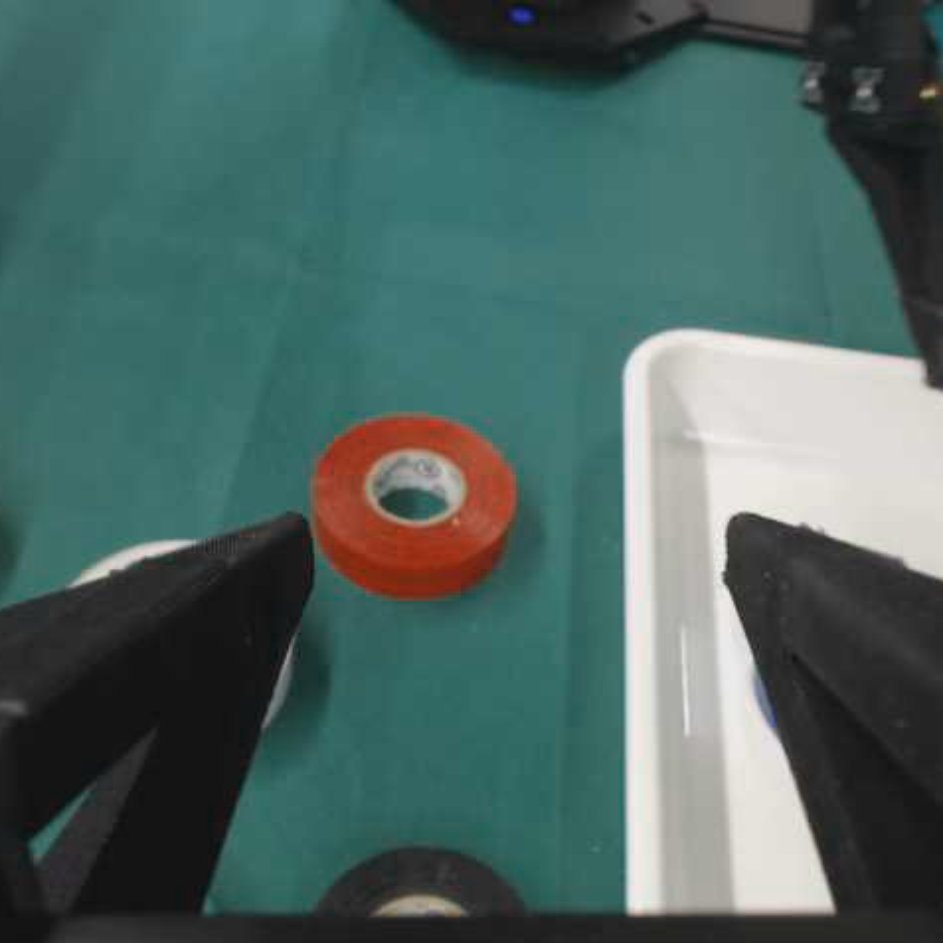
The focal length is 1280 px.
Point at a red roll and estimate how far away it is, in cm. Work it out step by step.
Location: (400, 558)
Endpoints: (313, 507), (514, 507)
Apparent size = 514 − 313 = 201 px
Actual size ≈ 7.1 cm
Depth = focal length × actual size / apparent size = 1280 × 7.1 / 201 = 45.2 cm
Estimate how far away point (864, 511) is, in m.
0.509
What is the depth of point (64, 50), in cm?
63.4
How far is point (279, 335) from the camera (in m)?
0.524
